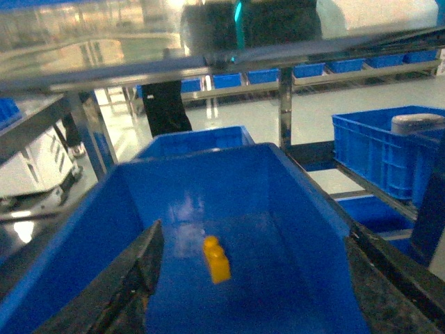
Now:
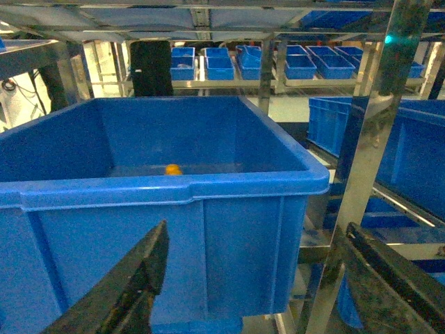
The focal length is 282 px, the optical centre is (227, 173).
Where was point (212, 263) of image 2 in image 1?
out of view
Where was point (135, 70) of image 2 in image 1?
[147, 96]
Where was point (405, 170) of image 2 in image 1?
out of view
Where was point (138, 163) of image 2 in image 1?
[168, 223]
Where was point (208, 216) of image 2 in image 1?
out of view
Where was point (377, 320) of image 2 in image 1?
on the gripper
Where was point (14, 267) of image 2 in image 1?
out of view
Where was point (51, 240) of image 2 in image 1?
out of view
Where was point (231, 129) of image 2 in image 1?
[262, 178]
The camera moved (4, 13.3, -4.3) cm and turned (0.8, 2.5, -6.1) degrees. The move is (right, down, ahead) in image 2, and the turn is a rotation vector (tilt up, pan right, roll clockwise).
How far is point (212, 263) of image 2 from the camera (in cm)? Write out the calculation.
Match in image 1: out of view, so can't triangulate
Depth ≈ 25.6 cm
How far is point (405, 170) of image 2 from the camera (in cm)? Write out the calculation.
Match in image 1: out of view, so can't triangulate
Depth ≈ 55.6 cm
